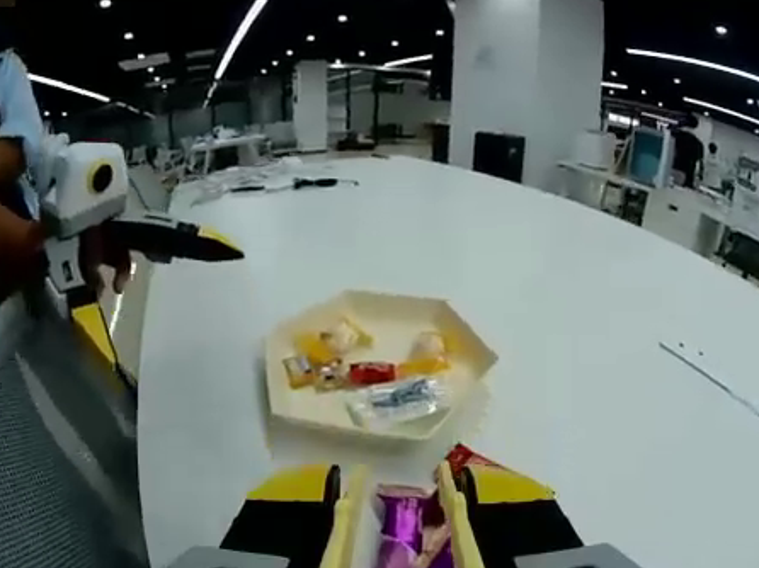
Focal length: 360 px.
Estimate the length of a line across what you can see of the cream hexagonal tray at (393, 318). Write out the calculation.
Actual size ~ 20.3 cm
Opposite edges: (266, 354), (481, 377)
Size in the image = sqrt((481 - 266)**2 + (377 - 354)**2) = 216 px
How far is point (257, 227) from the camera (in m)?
0.732
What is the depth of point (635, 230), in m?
0.867
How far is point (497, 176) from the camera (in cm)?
262.6
